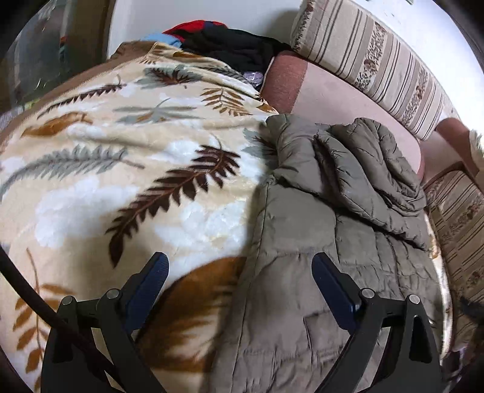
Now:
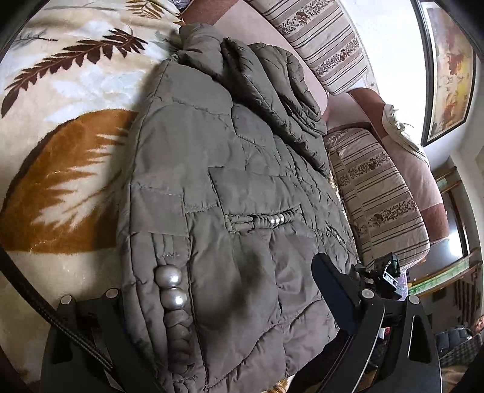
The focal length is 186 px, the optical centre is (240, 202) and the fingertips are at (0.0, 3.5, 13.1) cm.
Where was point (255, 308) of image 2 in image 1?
out of view
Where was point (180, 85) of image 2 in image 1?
[283, 223]
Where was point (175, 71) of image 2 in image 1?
[276, 200]
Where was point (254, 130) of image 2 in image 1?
[356, 247]
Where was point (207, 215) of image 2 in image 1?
[291, 361]
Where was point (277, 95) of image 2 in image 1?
[377, 192]
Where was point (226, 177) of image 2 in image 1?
[320, 324]
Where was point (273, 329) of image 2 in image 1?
out of view
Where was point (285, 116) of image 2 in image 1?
[386, 213]
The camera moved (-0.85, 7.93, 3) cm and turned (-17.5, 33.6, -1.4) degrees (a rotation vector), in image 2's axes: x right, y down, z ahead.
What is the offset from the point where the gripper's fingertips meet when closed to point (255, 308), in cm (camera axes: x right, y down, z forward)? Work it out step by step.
Same point in image 1: out of view, so can't triangulate
Depth by eye ≈ 10.3 cm
Right of the camera ≈ 0.9 cm
Down from the camera ≈ 6.7 cm
From the fingertips = (right, down, depth) − fingertips = (0.9, 6.7, 10.3) − (0.0, 3.5, 13.1) = (0.9, 3.2, -2.8) cm
Would closing now pinch that exact spot? no
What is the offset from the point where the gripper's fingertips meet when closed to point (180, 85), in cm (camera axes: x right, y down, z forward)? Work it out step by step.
Same point in image 1: (283, 223)
Lens distortion: too large to triangulate
Depth by eye ≈ 14.7 cm
Right of the camera ≈ -5.8 cm
Down from the camera ≈ -11.2 cm
From the fingertips = (right, down, depth) − fingertips = (-5.8, -11.2, 14.7) − (0.0, 3.5, 13.1) = (-5.8, -14.7, 1.6) cm
Would closing now pinch that exact spot? no
